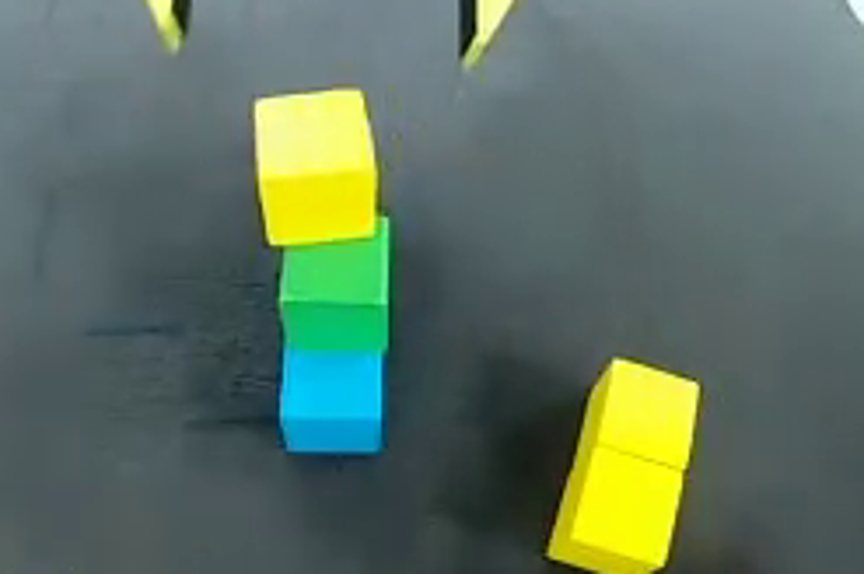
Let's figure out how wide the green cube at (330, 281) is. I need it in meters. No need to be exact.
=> approximately 0.03 m
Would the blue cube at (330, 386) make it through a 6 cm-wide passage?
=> yes
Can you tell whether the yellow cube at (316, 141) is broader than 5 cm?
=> no
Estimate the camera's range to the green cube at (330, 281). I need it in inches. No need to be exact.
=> approximately 8 in
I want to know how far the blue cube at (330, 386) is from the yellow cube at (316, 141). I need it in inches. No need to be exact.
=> approximately 3 in
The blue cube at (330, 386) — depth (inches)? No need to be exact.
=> approximately 9 in
